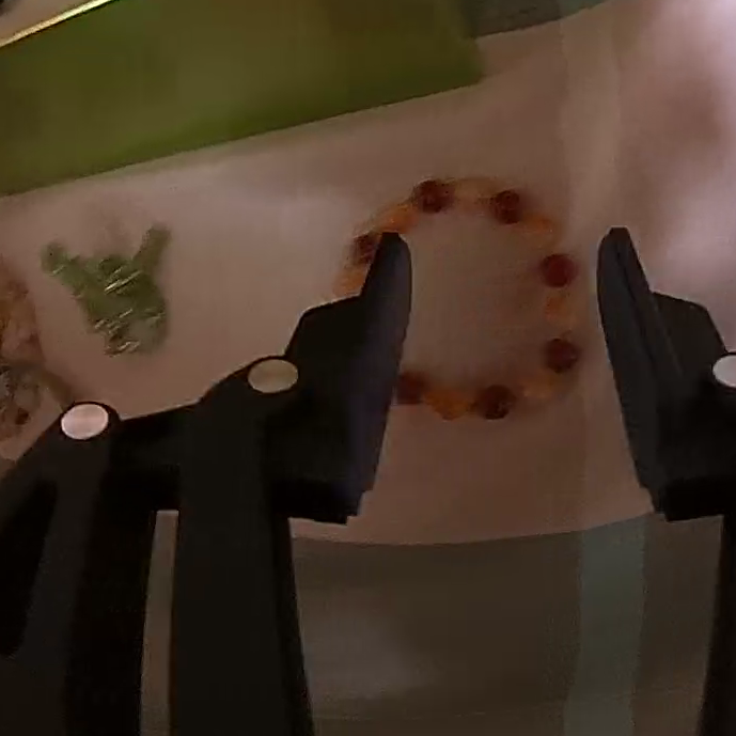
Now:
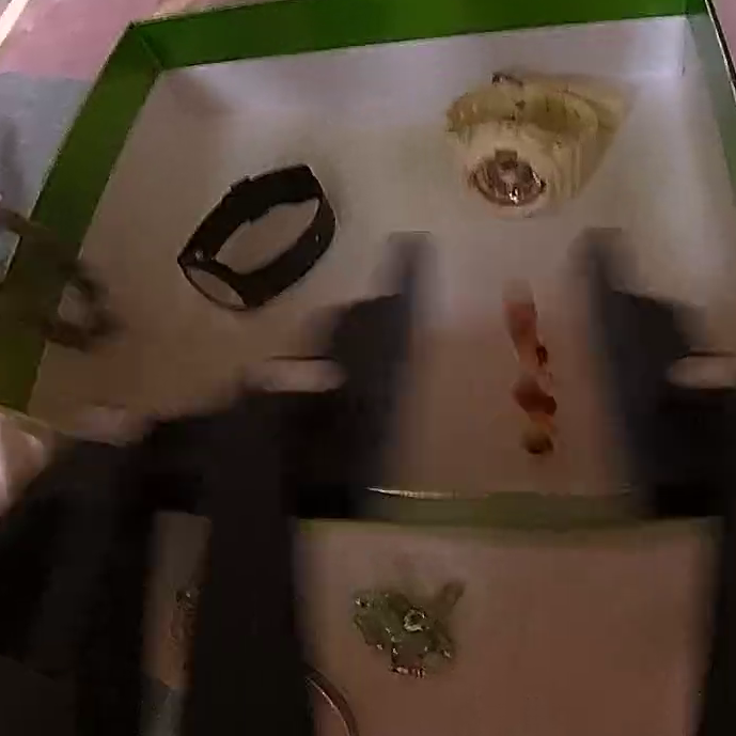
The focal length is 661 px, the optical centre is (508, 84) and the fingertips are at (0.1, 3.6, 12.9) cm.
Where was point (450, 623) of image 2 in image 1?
[157, 278]
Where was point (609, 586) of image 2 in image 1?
[312, 198]
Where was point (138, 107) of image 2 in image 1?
out of view
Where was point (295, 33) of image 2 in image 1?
out of view
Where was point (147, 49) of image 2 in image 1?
out of view
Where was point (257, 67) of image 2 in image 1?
out of view
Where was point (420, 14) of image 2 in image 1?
out of view
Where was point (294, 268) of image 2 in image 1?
out of view
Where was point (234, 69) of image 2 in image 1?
out of view
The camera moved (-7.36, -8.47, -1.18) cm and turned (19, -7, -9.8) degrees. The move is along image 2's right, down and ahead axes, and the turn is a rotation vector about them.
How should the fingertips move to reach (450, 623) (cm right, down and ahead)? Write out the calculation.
Same point in image 1: (157, 278)
Lens distortion: too large to triangulate
Depth ≈ 16.1 cm
Right of the camera ≈ -1.9 cm
Down from the camera ≈ 17.6 cm
Offset = (right, down, depth) − fingertips = (-1.9, 17.6, 16.1) − (0.1, 3.6, 12.9) = (-2.0, 14.0, 3.2) cm
Between the fingers? no
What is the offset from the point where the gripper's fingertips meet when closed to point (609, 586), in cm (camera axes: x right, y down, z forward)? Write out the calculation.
Same point in image 1: (312, 198)
Lens distortion: too large to triangulate
Depth ≈ 16.4 cm
Right of the camera ≈ 3.2 cm
Down from the camera ≈ 16.1 cm
Offset = (right, down, depth) − fingertips = (3.2, 16.1, 16.4) − (0.1, 3.6, 12.9) = (3.1, 12.5, 3.5) cm
Between the fingers? no
